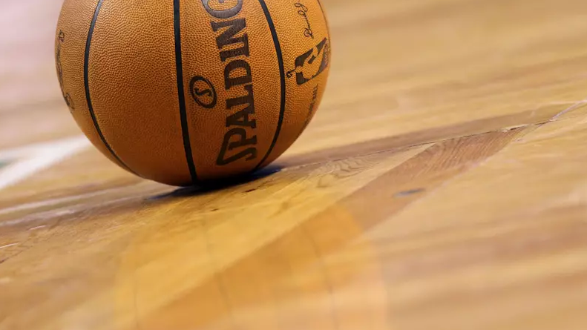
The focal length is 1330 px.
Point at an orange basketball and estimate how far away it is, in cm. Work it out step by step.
Location: (191, 50)
Edge pixels: (56, 52), (329, 47)
Size in the image = √((329 - 56)² + (52 - 47)²) = 273 px
Physical size ≈ 23.9 cm
Depth = focal length · physical size / size in the image = 1330 · 23.9 / 273 = 116.4 cm
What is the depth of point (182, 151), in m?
1.163
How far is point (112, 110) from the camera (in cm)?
115.7
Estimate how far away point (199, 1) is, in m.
1.140
